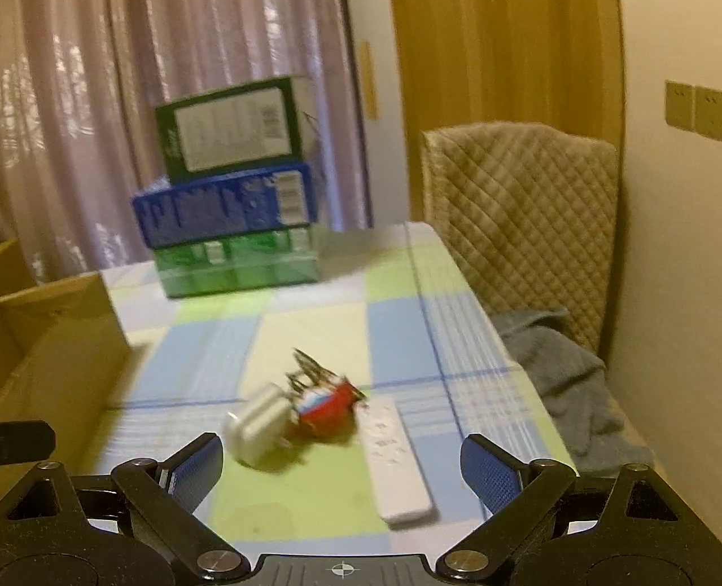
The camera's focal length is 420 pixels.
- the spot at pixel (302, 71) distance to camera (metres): 1.408
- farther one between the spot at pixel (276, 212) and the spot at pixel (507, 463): spot at pixel (276, 212)
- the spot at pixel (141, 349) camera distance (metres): 0.537
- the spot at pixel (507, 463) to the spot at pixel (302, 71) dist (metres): 1.595
